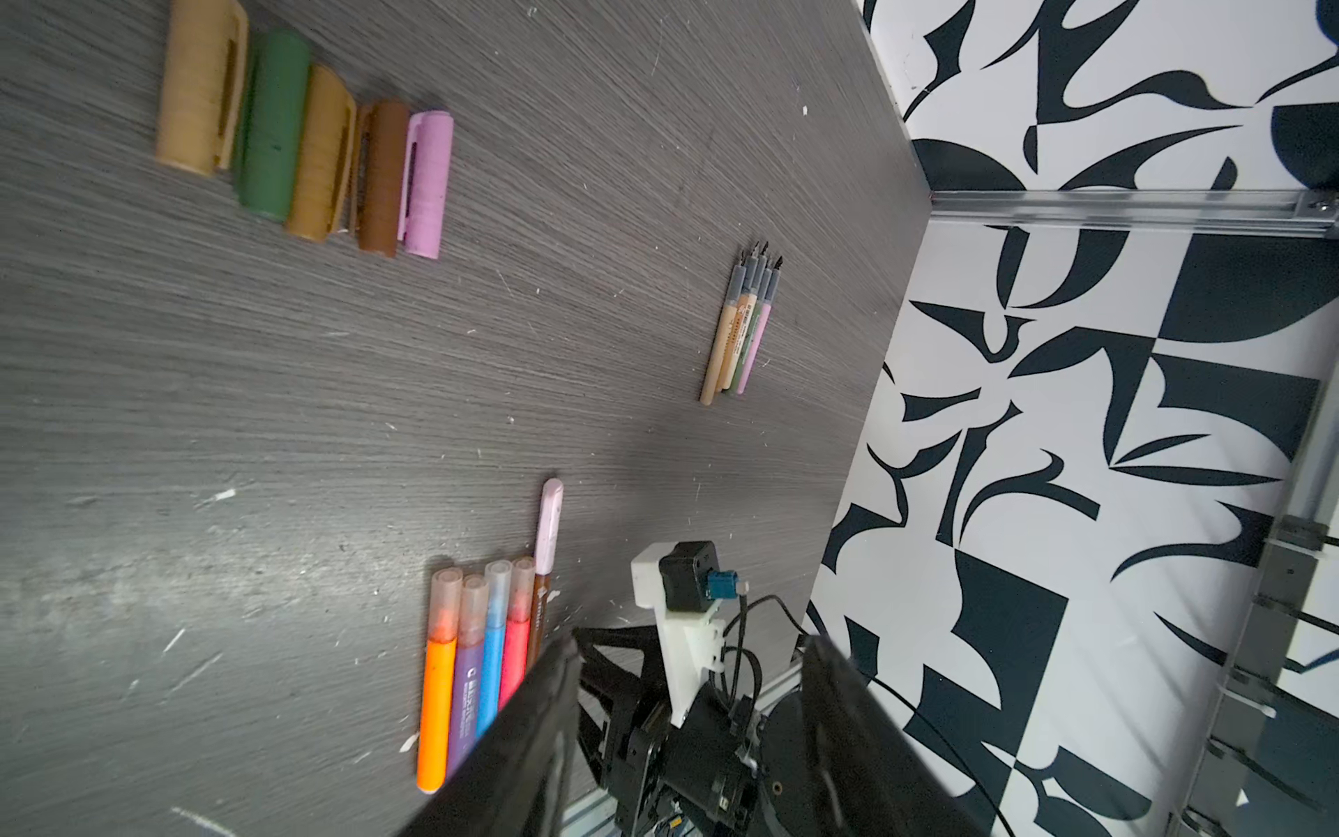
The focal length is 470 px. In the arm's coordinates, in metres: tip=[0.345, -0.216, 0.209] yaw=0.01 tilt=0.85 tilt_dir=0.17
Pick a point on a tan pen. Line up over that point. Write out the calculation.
Tan pen: at (736, 274)
Where the gripper would land: (363, 415)
Offset right in the image: about 0.276 m
Offset up in the image: about 0.040 m
Image right, in the arm's axes = (cos(yaw), sin(yaw)) = (cos(0.01), sin(0.01)) = (1.000, 0.010)
Image up, in the arm's axes = (-sin(yaw), cos(yaw)) = (-0.010, 1.000)
Move = offset right * image right + offset up * image up = 0.276 * (1.000, 0.010) + 0.040 * (-0.010, 1.000) = (0.276, 0.043) m
New position = tip + move = (0.345, -0.216) + (0.276, 0.043) = (0.621, -0.173) m
Length of the move = sqrt(0.276^2 + 0.043^2) = 0.279 m
Lined up already (within 0.02 m)? 0.279 >= 0.02, so no
